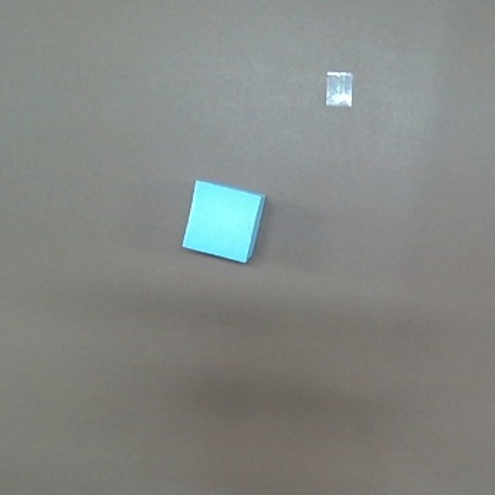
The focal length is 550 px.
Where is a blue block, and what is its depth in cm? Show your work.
Location: (224, 221)
Edge pixels: (215, 256), (231, 187)
Size in pixels = sqrt((231 - 215)**2 + (256 - 187)**2) = 71 px
Physical size ~ 6.4 cm
Depth = focal length * physical size / size in pixels = 550 * 6.4 / 71 = 49.6 cm
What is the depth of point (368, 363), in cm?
59.2
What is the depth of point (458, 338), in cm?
58.6
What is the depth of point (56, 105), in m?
0.519
